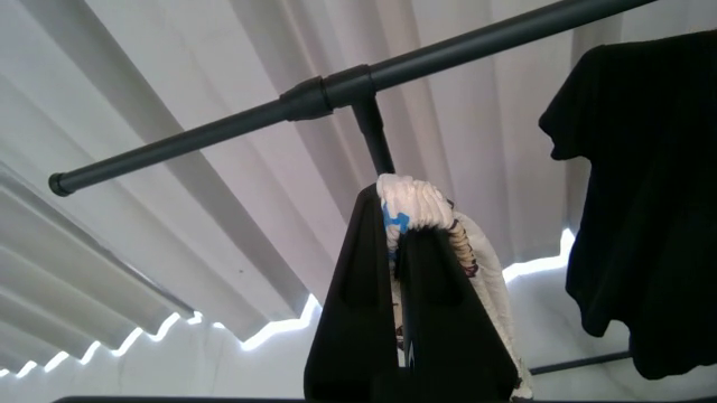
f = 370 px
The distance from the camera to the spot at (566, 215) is 116.1 cm.
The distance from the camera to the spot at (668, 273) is 55.9 cm.
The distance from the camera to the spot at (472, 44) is 30.0 cm.
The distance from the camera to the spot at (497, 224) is 116.1 cm.
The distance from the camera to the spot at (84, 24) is 67.1 cm.
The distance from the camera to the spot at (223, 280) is 123.6 cm.
